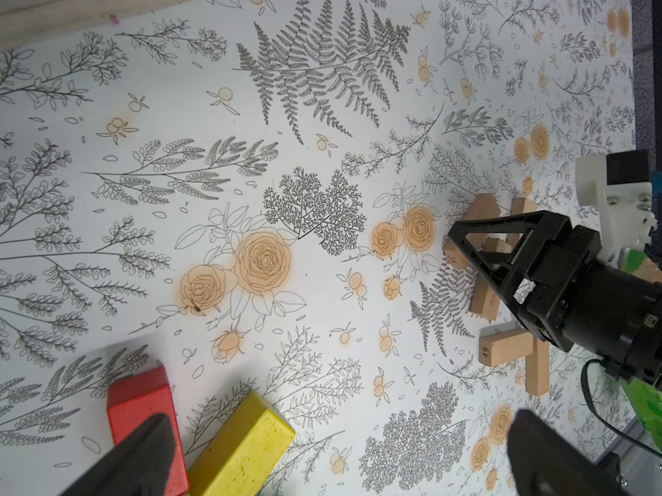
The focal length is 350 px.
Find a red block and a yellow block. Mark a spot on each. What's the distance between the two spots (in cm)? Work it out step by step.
Red block: pixel (141, 397), depth: about 17.4 cm
Yellow block: pixel (229, 472), depth: about 19.8 cm
Difference in the image plane: about 6.3 cm
Depth difference = 19.8 - 17.4 = 2.4 cm
Straight-line distance = sqrt(difference in the image plane^2 + depth difference^2) = sqrt(6.3^2 + 2.4^2) = 6.7 cm
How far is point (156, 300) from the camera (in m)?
0.202
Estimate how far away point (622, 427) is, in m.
0.547
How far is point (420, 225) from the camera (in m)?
0.311
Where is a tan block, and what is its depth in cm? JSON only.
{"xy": [502, 346], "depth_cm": 35.4}
